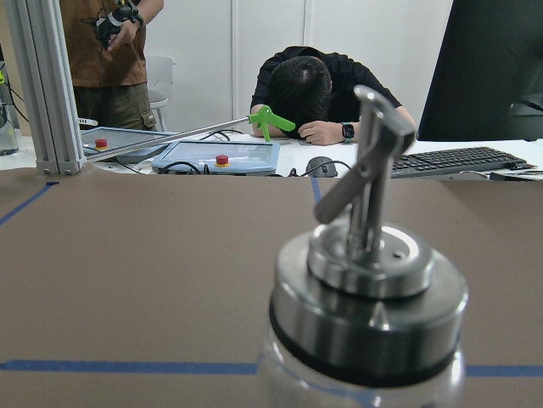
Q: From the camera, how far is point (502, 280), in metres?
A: 0.393 m from the camera.
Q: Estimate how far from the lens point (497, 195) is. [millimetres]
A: Looks like 601 mm.
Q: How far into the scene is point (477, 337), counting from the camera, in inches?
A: 12.6 in, roughly.
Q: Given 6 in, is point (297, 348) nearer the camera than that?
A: Yes
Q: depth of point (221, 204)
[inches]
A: I'd estimate 21.5 in.
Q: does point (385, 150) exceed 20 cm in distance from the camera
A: No
